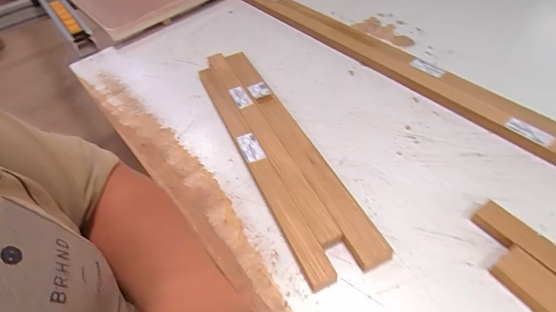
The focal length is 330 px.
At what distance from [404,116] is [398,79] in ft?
0.320

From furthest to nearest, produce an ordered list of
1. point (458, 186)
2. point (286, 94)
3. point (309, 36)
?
point (309, 36) → point (286, 94) → point (458, 186)

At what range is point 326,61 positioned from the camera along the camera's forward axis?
66.8 centimetres

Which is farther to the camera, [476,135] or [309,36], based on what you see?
[309,36]

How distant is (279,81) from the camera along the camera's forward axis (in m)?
0.632

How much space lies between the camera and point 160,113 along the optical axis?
2.029 ft

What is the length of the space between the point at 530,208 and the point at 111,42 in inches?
35.15

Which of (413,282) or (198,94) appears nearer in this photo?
(413,282)

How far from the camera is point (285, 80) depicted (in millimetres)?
637

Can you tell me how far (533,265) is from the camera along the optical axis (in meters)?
0.370

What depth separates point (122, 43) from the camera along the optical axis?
0.813m

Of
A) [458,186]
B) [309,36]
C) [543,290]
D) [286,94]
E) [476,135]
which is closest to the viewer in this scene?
[543,290]

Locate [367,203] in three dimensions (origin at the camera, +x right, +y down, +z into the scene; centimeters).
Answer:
(12.1, 6.4, 45.0)

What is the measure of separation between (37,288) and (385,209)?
381 millimetres

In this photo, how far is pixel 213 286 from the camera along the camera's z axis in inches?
8.99

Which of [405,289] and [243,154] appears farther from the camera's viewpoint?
[243,154]

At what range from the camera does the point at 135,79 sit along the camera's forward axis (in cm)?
71.7

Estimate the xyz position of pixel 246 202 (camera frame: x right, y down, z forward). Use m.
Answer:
(-0.045, 0.066, 0.469)

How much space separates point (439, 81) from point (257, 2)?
1.568 feet

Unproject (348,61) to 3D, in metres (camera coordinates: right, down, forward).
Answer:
(0.140, -0.187, 0.661)

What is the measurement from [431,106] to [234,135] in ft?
1.105

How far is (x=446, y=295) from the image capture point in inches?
14.53

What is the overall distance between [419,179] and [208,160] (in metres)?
0.315
